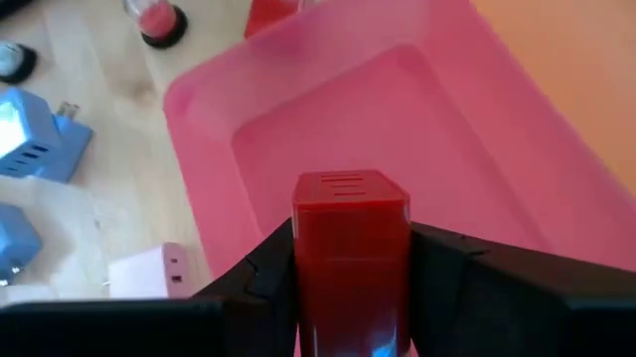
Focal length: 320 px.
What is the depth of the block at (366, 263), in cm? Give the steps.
Physical size ~ 2.7 cm
Edge pixels: (295, 263), (408, 263)
Size in the image = 408 - 295 = 113 px
Depth = focal length * physical size / size in the image = 320 * 2.7 / 113 = 7.6 cm
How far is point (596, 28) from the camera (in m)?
0.22
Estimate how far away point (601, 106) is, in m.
0.21
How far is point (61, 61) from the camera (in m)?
0.33
